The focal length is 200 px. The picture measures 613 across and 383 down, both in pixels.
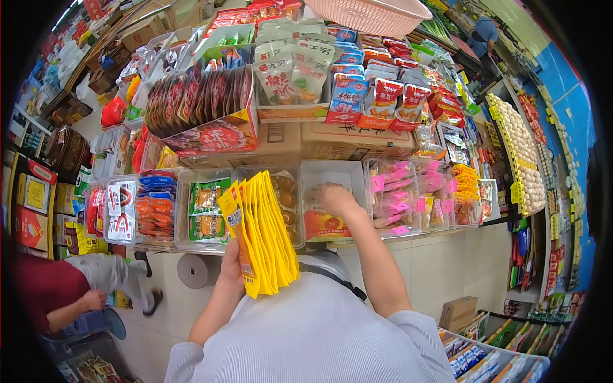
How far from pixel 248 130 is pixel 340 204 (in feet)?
0.78

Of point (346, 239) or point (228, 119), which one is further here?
point (346, 239)

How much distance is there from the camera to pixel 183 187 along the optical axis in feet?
1.52

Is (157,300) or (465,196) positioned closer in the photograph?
(465,196)

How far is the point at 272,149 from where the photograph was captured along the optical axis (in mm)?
391

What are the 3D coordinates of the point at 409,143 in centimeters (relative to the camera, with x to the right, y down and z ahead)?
(25.9, -12.1, 41.5)

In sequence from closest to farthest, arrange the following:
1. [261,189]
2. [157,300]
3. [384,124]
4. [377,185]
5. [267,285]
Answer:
1. [267,285]
2. [261,189]
3. [384,124]
4. [377,185]
5. [157,300]

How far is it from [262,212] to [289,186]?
0.672 feet

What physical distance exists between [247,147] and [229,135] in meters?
0.06

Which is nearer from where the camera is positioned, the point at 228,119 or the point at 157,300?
the point at 228,119

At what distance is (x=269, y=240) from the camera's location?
283 mm

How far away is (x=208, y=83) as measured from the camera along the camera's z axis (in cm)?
24.8

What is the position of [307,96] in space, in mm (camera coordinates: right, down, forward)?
(9, -180, 335)

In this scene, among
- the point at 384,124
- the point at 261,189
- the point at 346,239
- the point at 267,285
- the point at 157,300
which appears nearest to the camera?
the point at 267,285

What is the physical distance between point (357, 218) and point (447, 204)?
1.071 feet

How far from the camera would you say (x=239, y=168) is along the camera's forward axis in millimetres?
447

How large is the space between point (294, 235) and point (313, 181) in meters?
0.17

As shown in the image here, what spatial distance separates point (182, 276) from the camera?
3.309ft

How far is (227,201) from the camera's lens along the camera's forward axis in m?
0.33

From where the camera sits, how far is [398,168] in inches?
18.11

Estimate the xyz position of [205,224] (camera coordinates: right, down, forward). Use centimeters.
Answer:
(-25.5, 8.1, 46.8)

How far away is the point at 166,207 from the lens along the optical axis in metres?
0.40

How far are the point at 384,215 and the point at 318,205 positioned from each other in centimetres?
17.2
